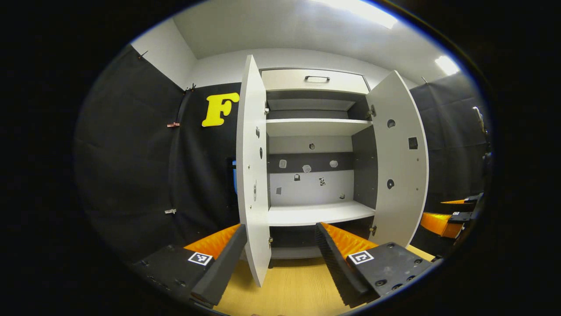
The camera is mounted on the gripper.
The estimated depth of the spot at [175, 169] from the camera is 0.693 m.
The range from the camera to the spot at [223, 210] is 0.720 m.
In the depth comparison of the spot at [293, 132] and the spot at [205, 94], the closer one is the spot at [293, 132].
